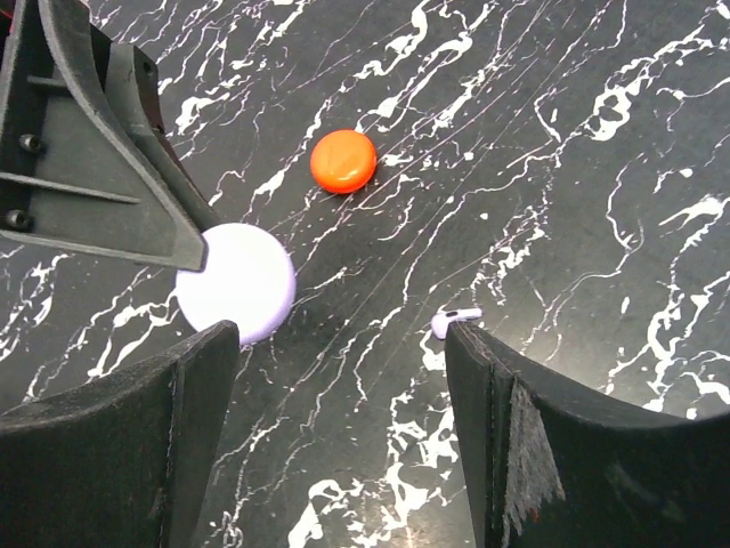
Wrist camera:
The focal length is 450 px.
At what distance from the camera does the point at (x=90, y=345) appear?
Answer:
36.5 cm
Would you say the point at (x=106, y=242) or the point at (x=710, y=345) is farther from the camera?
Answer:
The point at (x=710, y=345)
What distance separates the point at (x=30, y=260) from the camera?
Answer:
41.2 cm
